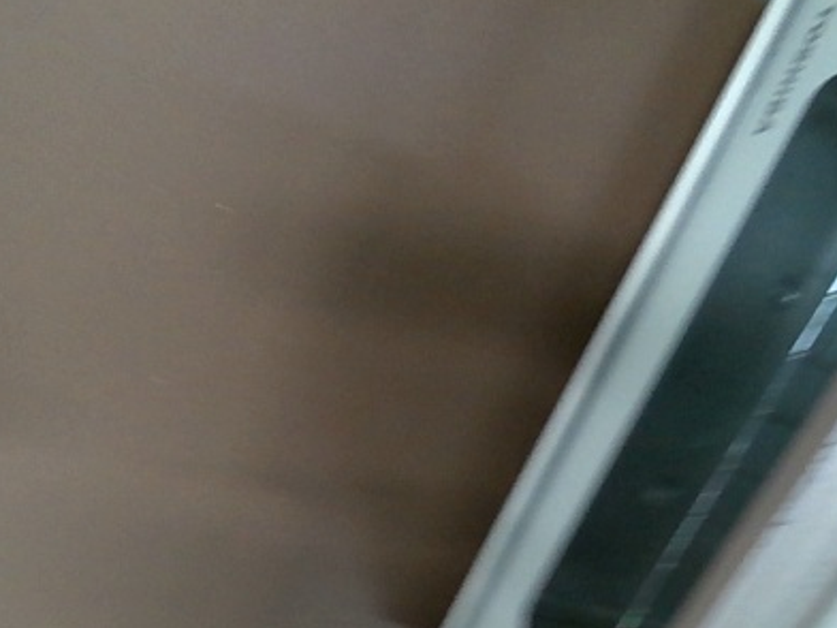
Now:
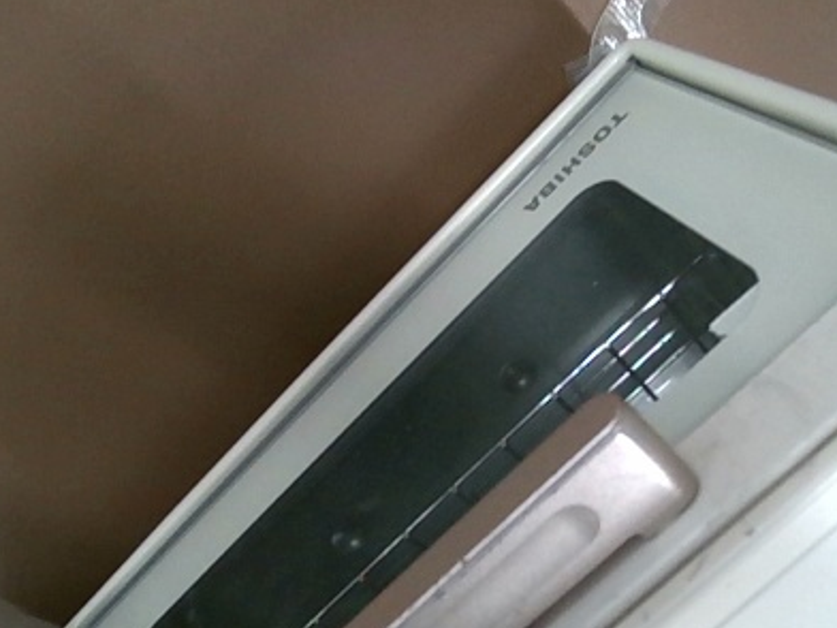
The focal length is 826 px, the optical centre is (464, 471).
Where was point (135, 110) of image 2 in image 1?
[395, 177]
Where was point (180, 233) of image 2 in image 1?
[453, 267]
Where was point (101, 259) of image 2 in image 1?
[398, 310]
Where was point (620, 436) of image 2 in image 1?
out of view
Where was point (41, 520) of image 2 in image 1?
[400, 544]
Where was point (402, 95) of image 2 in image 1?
[606, 75]
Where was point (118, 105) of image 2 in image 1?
[382, 179]
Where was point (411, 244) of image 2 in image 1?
[647, 206]
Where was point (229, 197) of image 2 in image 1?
[484, 222]
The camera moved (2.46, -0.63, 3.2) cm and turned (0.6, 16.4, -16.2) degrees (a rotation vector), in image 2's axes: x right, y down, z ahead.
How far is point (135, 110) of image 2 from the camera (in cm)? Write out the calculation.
In image 1: (395, 177)
Lens distortion: small
Without the rotation = (395, 177) rotated by (-0.6, -16.4, 16.2) degrees = (239, 129)
Shift in x = 239 - 135 = 104 px
Pixels from centre = 239 - 464 = -225 px
Depth = (focal length × move right - pixels from centre × move ahead) / shift = (826 × 2.46 - (-225) × 3.2) / 104 = (2031.96 - (-720)) / 104 = 2751.96 / 104 = 26.5 cm
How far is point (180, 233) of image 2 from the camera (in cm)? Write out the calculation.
In image 1: (453, 267)
Lens distortion: small
Without the rotation = (453, 267) rotated by (-0.6, -16.4, 16.2) degrees = (272, 240)
Shift in x = 272 - 180 = 92 px
Pixels from centre = 272 - 464 = -192 px
Depth = (focal length × move right - pixels from centre × move ahead) / shift = (826 × 2.46 - (-192) × 3.2) / 92 = (2031.96 - (-614.4)) / 92 = 2646.36 / 92 = 28.8 cm
